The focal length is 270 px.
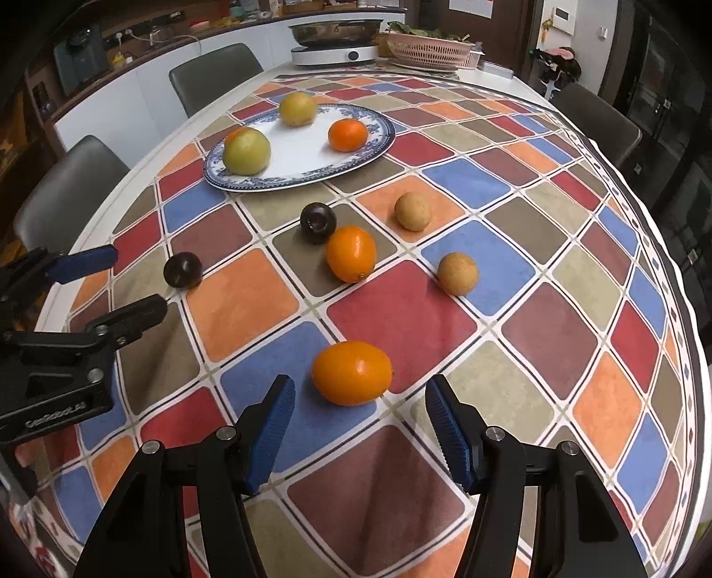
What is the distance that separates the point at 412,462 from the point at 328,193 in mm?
204

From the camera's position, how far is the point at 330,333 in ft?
0.505

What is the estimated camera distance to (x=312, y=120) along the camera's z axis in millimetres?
285

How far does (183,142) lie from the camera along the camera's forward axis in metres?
0.314

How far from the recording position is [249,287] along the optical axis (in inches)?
6.71

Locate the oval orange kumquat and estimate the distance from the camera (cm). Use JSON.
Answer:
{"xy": [352, 372], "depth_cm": 11.6}

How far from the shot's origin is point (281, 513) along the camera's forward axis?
0.344 ft

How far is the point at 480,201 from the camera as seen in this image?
0.211 m

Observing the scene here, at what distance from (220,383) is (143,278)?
132 mm

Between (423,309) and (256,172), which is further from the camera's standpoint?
(256,172)

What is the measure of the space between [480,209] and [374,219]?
0.303ft

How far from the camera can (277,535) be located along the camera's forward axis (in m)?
0.098

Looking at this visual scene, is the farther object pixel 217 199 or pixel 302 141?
pixel 302 141

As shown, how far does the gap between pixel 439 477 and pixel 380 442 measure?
0.036m

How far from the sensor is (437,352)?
0.147 metres

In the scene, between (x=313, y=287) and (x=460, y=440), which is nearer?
(x=460, y=440)

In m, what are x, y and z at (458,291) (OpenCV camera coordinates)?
(0.057, -0.009, 0.154)

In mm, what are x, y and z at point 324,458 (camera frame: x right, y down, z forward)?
(-18, 75, 121)
